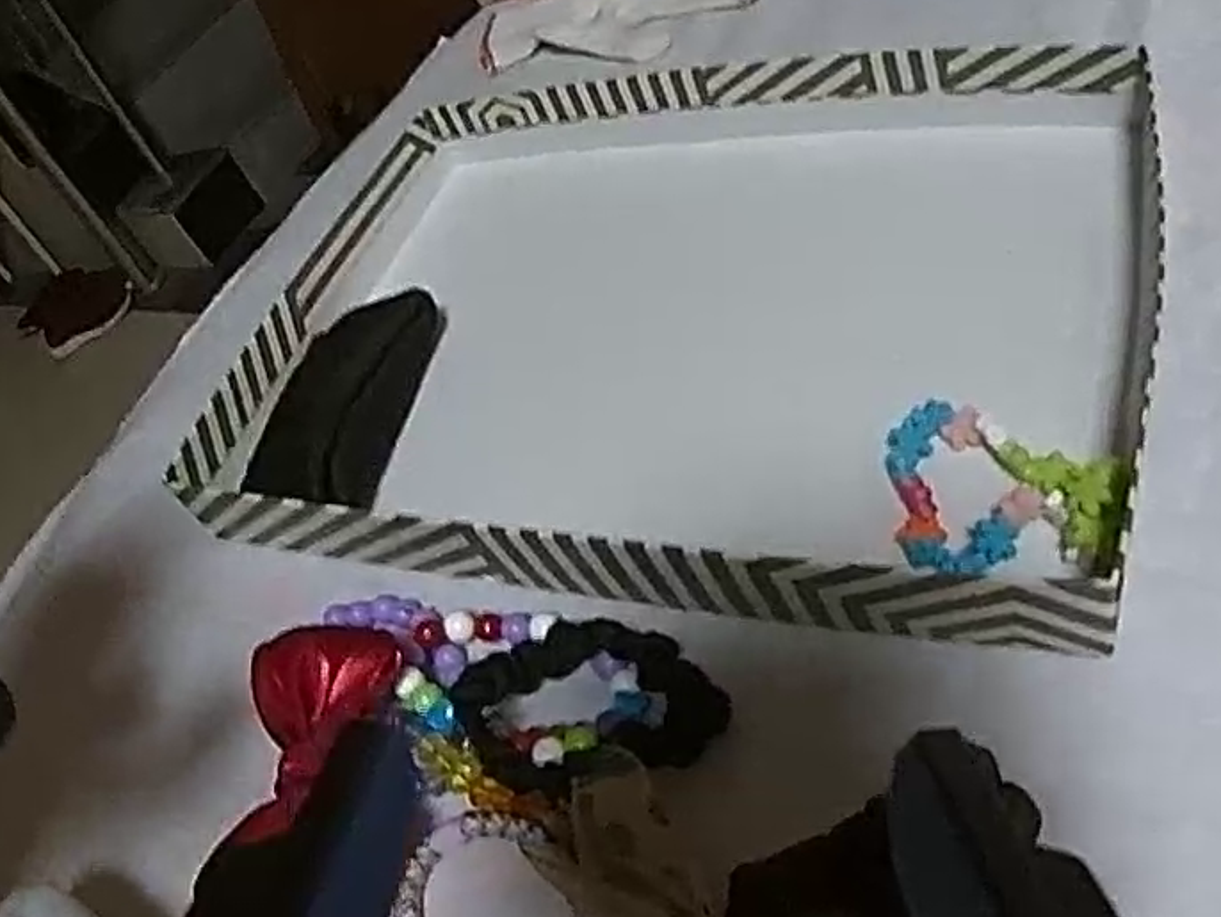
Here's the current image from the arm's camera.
Is a rightward move in the image the correct choice for getting from the black scrunchie to the black pouch? no
In an unaltered print of this photo, which half, right or left, should you tell a friend to check for the black pouch? left
Pushing the red bow rightward: does that bring it nearer the image centre? yes
An arrow in the image starts at the black scrunchie and ends at the red bow. Ignoring vertical movement, which way does it point, right or left? left
